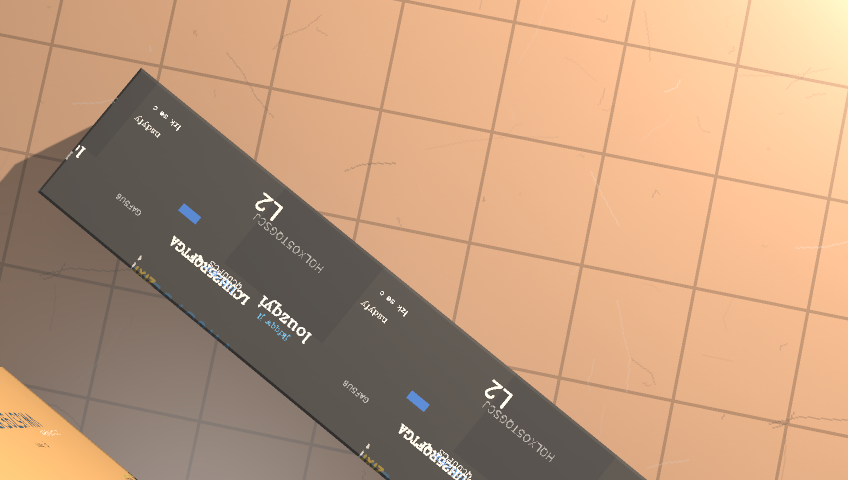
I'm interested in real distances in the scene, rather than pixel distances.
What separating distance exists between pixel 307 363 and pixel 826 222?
0.157 metres

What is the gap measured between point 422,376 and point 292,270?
0.149ft

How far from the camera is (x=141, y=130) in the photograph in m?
0.515

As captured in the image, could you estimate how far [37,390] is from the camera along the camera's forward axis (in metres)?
0.546

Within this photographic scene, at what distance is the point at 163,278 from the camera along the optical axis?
511 millimetres

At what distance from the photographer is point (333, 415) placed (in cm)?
50.7

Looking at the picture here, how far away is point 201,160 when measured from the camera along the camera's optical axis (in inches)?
20.24

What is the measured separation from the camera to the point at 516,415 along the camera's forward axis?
50.5 cm

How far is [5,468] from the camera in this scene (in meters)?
0.424

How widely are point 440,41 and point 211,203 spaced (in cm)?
8.8

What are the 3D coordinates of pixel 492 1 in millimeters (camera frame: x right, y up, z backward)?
(20, 70, -553)

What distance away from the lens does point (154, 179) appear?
1.686 ft

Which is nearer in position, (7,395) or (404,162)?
(7,395)

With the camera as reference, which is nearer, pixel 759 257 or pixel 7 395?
pixel 7 395

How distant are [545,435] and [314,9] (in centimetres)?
14.5

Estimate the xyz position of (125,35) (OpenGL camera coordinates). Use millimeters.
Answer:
(-88, 60, -555)

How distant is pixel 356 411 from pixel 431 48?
114mm

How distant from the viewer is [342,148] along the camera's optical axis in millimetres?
550

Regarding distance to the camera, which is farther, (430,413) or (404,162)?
(404,162)

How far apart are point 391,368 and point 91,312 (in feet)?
0.320

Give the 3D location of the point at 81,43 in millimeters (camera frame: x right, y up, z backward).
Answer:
(-101, 58, -555)
